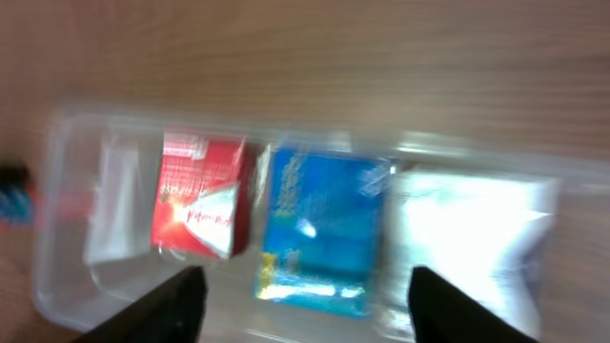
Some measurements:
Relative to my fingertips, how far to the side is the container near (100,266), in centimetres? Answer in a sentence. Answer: Laterally, the container near (100,266) lies away from the gripper tips by 20.0 centimetres left.
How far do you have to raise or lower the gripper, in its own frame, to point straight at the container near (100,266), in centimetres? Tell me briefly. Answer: It's 14.1 centimetres down.
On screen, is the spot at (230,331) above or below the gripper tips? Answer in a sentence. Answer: In the picture, the spot at (230,331) is below the gripper tips.
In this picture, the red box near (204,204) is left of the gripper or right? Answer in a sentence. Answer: To reach the red box near (204,204), the hand has to go left.
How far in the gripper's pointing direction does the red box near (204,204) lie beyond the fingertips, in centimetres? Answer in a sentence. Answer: The forward offset of the red box near (204,204) from the gripper's fingertips along the approach axis is 13.7 centimetres.
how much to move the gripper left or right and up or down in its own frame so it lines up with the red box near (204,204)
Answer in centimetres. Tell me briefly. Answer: Shift 7.7 centimetres left and 5.4 centimetres down.
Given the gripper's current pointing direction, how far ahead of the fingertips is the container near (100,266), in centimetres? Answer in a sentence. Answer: In the gripper's forward direction, the gap from the tips to the container near (100,266) measures 16.3 centimetres.
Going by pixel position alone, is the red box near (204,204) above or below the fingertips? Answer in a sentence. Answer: In the frame, the red box near (204,204) is above the fingertips.
